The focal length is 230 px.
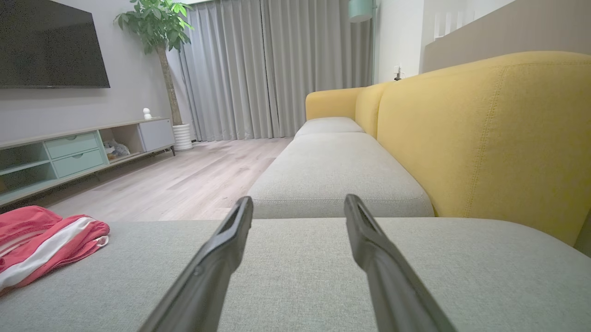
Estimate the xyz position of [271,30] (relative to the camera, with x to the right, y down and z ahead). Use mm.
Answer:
(-358, -2230, 3247)

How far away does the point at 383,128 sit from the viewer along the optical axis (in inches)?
52.41

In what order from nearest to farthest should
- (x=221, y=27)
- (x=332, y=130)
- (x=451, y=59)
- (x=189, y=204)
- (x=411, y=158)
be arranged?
(x=411, y=158) → (x=451, y=59) → (x=189, y=204) → (x=332, y=130) → (x=221, y=27)

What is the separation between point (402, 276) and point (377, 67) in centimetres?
333.0

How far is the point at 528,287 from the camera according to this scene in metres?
0.26

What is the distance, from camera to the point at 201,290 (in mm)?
64

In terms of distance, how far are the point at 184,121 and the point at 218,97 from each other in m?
0.69

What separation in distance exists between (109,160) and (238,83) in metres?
2.16

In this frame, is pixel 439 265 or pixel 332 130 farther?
pixel 332 130

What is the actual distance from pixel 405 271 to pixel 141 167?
9.798 feet

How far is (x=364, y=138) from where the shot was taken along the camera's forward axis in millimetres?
1295

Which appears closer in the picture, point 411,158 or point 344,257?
point 344,257

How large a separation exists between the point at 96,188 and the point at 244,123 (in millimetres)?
2295

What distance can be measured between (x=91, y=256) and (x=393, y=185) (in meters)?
0.70

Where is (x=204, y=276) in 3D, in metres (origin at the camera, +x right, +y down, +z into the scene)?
(-0.027, 0.028, 0.067)

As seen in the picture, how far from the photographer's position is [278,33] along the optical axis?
325.2 centimetres

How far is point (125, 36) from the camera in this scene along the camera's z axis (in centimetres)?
257.0

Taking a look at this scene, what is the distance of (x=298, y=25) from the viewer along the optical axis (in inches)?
125.31

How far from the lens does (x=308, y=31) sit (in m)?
3.19

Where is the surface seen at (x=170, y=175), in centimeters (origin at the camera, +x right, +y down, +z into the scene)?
(-119.1, -8.4, 213.9)

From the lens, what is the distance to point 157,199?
1.60 m

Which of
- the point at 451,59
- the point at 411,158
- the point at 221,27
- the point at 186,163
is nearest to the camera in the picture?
the point at 411,158

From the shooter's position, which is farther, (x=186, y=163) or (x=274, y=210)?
(x=186, y=163)
